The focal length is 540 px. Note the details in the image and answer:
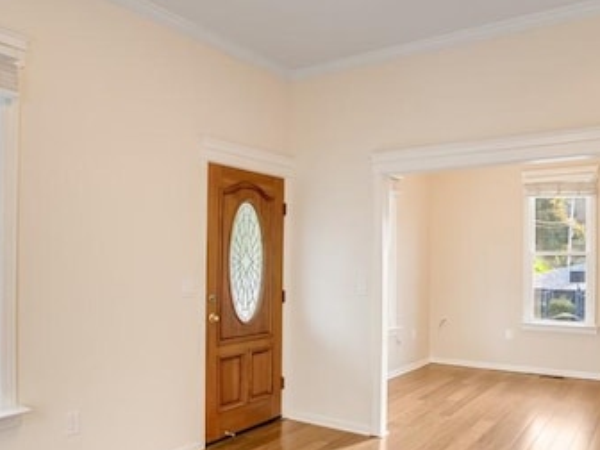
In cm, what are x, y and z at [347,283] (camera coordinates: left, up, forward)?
(-39, -49, 441)

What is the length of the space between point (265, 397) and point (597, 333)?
4081mm

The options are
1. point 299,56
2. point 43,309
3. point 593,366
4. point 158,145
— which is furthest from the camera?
point 593,366

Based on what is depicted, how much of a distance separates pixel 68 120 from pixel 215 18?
51.0 inches

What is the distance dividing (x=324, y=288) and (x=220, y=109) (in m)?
1.66

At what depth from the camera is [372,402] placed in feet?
13.7

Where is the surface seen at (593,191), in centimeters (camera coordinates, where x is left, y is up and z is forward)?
(-339, 36, 630)

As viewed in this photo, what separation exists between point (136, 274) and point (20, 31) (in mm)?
1468

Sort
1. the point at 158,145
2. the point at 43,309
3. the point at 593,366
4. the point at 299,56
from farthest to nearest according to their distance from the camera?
1. the point at 593,366
2. the point at 299,56
3. the point at 158,145
4. the point at 43,309

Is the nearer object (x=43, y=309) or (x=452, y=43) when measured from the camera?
(x=43, y=309)

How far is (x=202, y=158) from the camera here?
12.8ft

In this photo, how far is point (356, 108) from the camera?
4.49 metres

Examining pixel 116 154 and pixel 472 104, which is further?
pixel 472 104

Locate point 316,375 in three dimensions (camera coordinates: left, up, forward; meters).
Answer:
(-0.14, -1.29, 4.51)

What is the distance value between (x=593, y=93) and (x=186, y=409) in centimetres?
339

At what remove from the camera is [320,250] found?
4.58m

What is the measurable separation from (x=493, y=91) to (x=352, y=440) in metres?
2.75

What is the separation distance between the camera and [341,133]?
14.9 ft

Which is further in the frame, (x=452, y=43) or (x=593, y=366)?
(x=593, y=366)

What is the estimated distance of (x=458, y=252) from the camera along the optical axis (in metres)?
7.10

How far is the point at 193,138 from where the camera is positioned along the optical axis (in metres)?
3.86

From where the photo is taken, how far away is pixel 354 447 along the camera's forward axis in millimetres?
3864

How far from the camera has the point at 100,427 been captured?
311 centimetres
